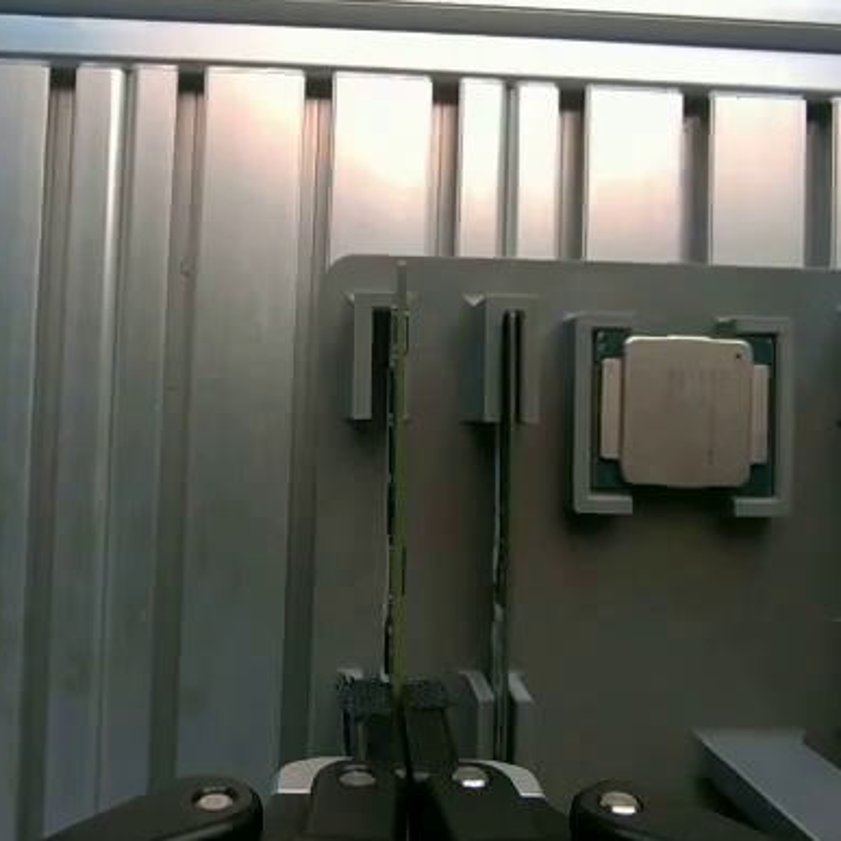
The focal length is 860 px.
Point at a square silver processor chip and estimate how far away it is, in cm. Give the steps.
Pixel: (689, 387)
Edge pixels: (684, 487), (689, 338)
Apparent size = sqrt((689 - 684)^2 + (487 - 338)^2) = 149 px
True size ≈ 4.3 cm
Distance from the camera = focal length * true size / apparent size = 860 * 4.3 / 149 = 24.8 cm
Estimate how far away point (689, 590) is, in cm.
25.6
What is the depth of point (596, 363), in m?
0.247
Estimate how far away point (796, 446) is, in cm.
25.9
